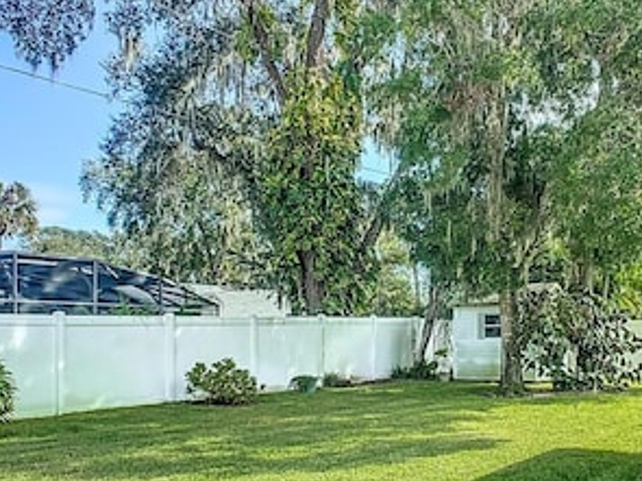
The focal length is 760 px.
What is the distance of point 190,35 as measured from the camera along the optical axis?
17.6 metres

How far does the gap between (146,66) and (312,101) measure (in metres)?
4.31

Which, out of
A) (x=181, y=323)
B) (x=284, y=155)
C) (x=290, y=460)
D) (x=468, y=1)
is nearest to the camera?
(x=290, y=460)

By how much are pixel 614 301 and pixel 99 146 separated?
514 inches

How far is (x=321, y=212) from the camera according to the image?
52.7 ft

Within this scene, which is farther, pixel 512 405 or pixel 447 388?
pixel 447 388

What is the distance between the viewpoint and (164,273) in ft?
72.6

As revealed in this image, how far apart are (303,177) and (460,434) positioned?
867 centimetres

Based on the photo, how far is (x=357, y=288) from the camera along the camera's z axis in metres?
17.3

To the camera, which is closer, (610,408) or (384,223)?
(610,408)

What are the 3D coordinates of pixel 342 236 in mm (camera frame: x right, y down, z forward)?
(502, -59, 16638)

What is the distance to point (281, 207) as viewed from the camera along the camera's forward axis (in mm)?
16309

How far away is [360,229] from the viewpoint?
56.1 ft

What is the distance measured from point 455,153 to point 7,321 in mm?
6812

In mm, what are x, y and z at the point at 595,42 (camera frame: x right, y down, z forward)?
(4072, -2900, 11361)

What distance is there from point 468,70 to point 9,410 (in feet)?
25.0

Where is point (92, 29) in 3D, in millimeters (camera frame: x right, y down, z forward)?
(-4612, -4231, 16749)

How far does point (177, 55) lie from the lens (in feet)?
58.9

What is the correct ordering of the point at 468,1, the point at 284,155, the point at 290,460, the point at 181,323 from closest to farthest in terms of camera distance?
the point at 290,460 → the point at 468,1 → the point at 181,323 → the point at 284,155

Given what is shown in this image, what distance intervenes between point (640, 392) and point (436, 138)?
602cm

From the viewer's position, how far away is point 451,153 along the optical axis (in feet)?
38.4

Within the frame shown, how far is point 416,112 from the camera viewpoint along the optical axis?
1178 cm

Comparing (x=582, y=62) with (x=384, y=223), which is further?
(x=384, y=223)
